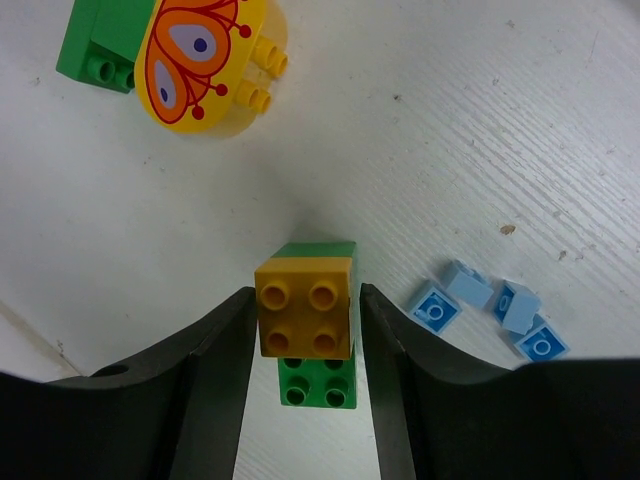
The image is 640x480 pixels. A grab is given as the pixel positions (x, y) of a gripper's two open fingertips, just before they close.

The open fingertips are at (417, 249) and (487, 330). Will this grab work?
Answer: No

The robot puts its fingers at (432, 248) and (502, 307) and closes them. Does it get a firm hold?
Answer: No

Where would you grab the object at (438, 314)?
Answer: [[400, 330], [497, 251]]

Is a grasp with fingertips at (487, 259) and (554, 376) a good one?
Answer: No

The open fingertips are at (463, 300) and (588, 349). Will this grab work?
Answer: No

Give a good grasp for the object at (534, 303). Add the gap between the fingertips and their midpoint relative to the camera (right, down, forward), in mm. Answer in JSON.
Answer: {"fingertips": [[479, 342], [566, 296]], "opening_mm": 39, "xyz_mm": [84, 32, 165]}

